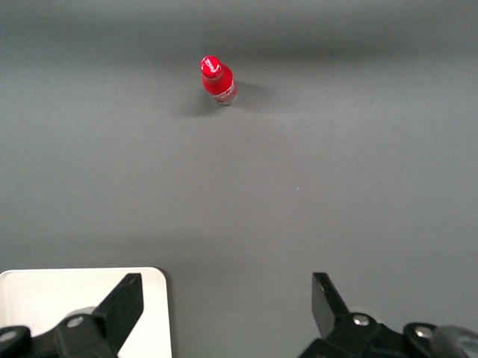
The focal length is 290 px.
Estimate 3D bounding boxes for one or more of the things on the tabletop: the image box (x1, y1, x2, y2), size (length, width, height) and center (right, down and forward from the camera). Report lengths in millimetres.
- red bottle: [201, 56, 238, 105], [49, 47, 163], [-28, -158, 496] mm

